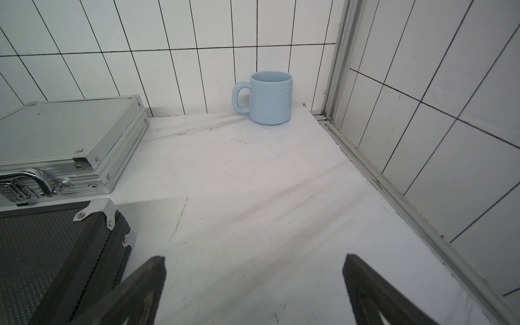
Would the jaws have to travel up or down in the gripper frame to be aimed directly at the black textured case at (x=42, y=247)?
Down
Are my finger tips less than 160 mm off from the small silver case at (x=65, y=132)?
No
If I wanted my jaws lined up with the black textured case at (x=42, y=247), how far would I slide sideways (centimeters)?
16.0 cm to the left
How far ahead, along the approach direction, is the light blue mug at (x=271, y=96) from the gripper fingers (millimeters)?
329 mm
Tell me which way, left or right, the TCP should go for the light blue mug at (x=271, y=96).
Right
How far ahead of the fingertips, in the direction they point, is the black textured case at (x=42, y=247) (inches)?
1.2 in
